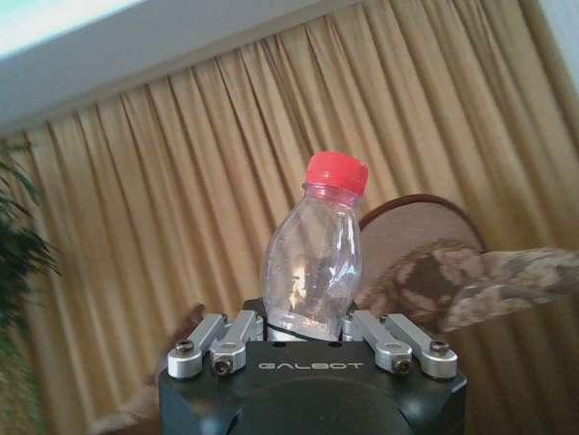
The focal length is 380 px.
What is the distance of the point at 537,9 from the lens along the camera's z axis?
2235mm

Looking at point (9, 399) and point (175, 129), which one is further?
point (175, 129)

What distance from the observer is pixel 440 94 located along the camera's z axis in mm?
2288

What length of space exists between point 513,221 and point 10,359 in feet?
8.946

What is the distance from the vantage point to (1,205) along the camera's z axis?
6.361 ft

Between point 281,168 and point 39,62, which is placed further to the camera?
point 281,168

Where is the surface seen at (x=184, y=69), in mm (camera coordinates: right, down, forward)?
(-676, -949, 2419)

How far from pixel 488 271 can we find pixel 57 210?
2.475 metres

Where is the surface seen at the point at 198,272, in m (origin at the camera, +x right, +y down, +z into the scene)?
(-0.561, 0.342, 2.329)

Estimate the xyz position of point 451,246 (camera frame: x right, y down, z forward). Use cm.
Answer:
(61.3, 11.1, 145.5)

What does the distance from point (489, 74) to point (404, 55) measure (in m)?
0.502

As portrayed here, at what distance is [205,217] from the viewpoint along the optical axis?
7.693ft

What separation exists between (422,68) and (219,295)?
6.052 feet

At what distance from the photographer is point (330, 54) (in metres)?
2.376

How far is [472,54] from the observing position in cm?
227.5

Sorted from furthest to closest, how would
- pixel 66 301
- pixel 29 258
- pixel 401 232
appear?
pixel 66 301
pixel 29 258
pixel 401 232

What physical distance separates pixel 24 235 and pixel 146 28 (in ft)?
3.908

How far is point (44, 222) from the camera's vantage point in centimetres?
242.1

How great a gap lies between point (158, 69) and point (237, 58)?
0.490 metres

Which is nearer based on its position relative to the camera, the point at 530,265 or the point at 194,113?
the point at 530,265

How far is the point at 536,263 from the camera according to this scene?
4.004ft

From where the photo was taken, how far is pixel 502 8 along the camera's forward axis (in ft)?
7.508

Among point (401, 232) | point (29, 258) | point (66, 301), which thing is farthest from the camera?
point (66, 301)
